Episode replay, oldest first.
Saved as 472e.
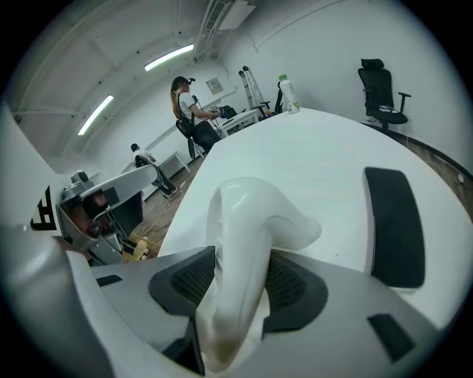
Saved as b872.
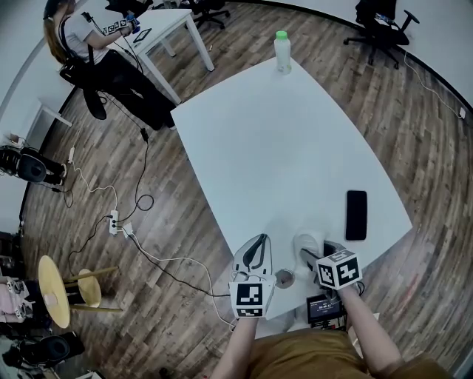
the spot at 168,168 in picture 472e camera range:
3.64 m.
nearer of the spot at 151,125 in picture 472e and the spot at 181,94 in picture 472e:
The spot at 181,94 in picture 472e.
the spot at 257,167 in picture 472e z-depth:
0.28 m.
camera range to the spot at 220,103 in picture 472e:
3.41 m.
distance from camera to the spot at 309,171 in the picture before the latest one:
0.19 m.
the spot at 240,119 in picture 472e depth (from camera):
1.34 m.
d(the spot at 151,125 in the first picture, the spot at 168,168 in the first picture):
1.61 m.
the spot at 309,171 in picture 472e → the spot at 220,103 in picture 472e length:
4.61 m.
